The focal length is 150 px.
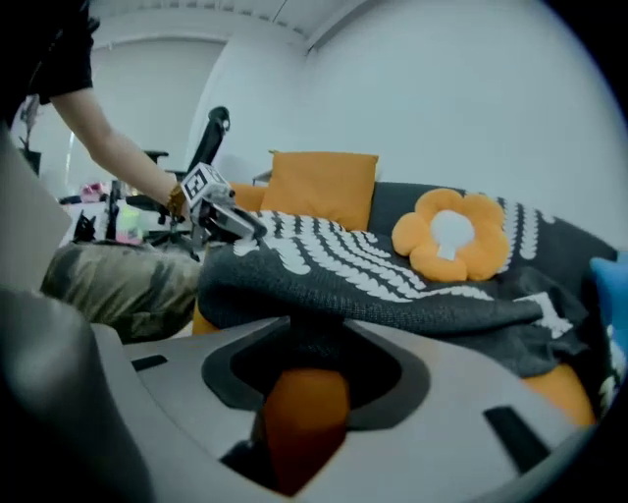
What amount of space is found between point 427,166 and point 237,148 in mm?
1654

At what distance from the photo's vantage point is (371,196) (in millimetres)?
583

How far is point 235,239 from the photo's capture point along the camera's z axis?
0.867ft

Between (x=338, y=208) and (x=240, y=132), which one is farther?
(x=240, y=132)

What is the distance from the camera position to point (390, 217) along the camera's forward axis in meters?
0.521

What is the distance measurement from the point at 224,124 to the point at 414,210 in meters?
1.384

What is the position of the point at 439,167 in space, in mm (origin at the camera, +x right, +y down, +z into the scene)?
(454, -304, 415)

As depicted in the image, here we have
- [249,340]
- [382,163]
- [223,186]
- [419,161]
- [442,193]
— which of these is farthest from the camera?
[382,163]

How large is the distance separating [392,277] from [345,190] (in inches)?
17.89

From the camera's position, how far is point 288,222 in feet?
1.341

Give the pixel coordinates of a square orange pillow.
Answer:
[321,187]

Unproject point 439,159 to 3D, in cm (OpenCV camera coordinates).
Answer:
(45.9, -33.7, 41.0)

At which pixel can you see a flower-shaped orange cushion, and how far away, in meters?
[451, 237], 0.291 meters

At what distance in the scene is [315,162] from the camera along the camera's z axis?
0.601 m

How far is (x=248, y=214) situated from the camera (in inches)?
12.24

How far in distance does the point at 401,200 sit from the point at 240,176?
153.1 cm

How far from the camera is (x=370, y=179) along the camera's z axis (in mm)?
575

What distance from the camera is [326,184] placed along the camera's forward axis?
23.31 inches

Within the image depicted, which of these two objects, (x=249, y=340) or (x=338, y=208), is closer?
(x=249, y=340)
